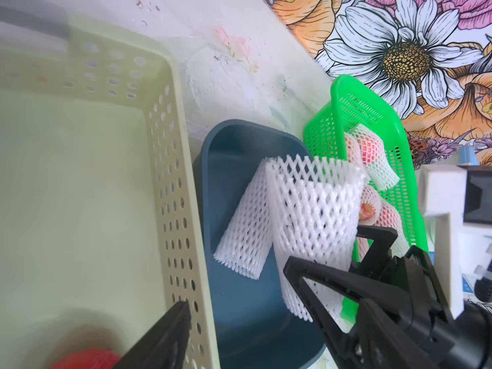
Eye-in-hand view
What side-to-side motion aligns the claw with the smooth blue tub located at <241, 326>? 4.0 centimetres left.
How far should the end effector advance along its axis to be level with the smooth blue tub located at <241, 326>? 9.7 centimetres.
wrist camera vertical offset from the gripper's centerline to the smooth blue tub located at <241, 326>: 15.8 centimetres down.
